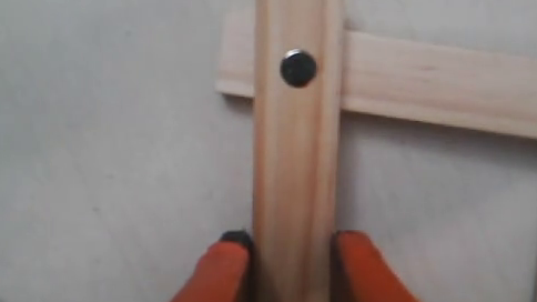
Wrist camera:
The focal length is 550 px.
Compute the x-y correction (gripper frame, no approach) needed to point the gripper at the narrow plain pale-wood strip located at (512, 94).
Right 4.7 cm and up 3.7 cm
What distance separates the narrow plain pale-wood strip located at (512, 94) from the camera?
11.9 cm
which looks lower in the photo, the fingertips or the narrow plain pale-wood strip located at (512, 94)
The fingertips
